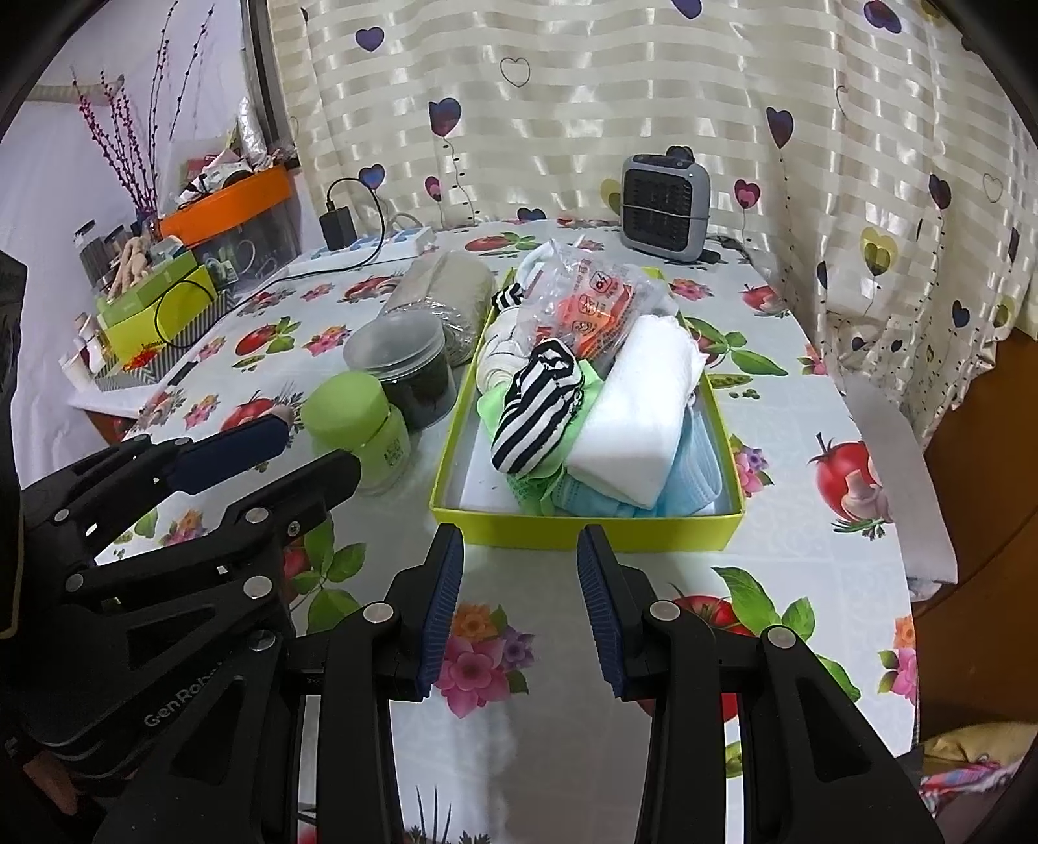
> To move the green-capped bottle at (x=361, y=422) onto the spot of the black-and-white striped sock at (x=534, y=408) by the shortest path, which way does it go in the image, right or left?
Right.
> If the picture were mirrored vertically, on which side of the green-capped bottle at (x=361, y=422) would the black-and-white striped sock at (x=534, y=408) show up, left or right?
Right.
